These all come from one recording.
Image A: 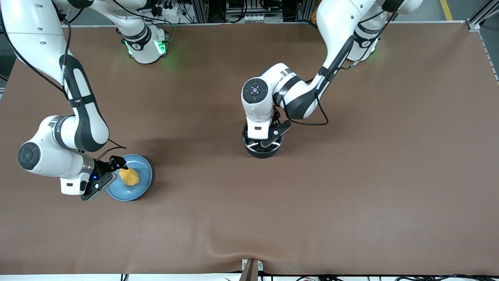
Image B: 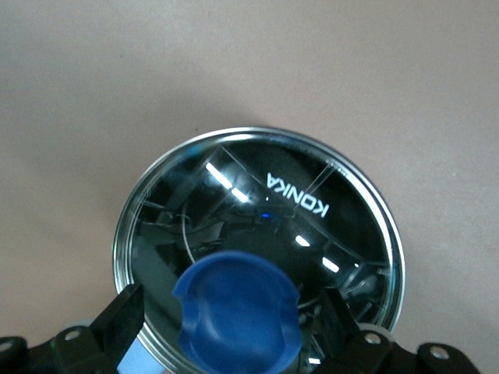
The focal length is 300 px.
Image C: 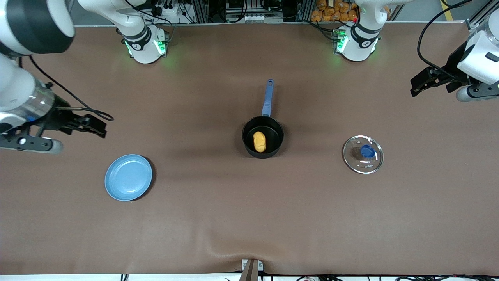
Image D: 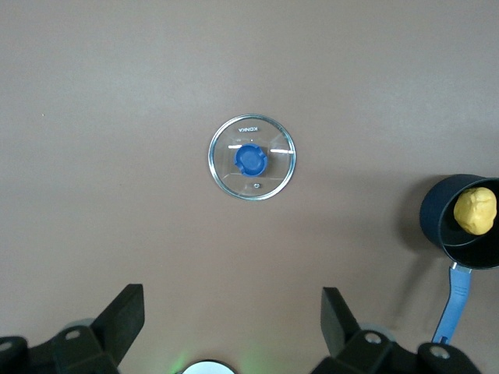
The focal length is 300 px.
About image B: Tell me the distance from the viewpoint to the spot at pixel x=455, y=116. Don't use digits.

Twenty-two centimetres.

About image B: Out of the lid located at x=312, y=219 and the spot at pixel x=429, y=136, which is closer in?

The lid located at x=312, y=219.

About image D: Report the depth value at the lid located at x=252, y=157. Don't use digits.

Fifty-five centimetres.

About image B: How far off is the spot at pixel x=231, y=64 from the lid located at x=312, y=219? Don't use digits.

Fourteen centimetres.

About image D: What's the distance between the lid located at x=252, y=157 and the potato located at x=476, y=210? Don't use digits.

Forty-two centimetres.

